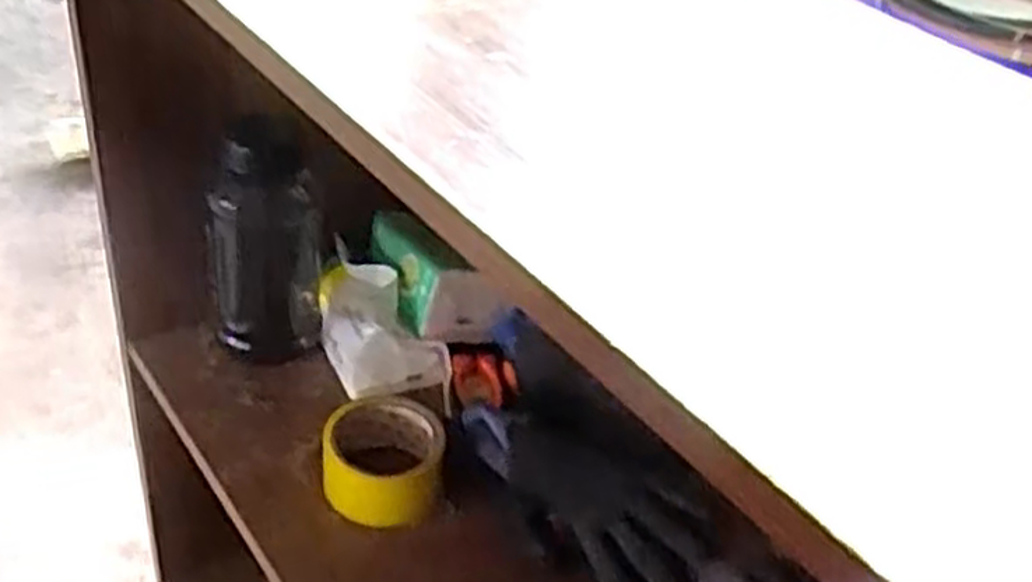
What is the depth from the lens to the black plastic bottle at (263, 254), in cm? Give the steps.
Edge pixels: (263, 115), (263, 362)
True size across the view ≈ 21.2 cm
Size in pixels = 362 − 115 = 247 px
Focal length ≈ 1000 px
Distance from the camera = focal length × true size / size in pixels = 1000 × 21.2 / 247 = 85.8 cm
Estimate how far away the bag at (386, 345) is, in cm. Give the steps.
Edge pixels: (383, 264), (383, 395)
True size across the view ≈ 11.9 cm
Size in pixels = 395 − 264 = 131 px
Distance from the camera = focal length × true size / size in pixels = 1000 × 11.9 / 131 = 90.8 cm
